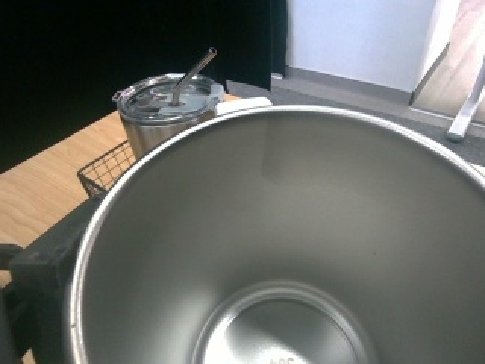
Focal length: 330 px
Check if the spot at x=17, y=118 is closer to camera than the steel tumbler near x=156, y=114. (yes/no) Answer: no
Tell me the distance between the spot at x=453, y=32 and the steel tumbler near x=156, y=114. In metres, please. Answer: About 2.980 metres, straight-line.
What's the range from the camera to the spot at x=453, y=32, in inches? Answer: It's 96.3 inches away.
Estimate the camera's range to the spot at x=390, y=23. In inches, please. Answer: I'd estimate 62.1 inches.
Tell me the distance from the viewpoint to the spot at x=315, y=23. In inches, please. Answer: The camera is 70.8 inches from the spot at x=315, y=23.
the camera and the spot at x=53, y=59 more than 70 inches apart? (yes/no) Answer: no
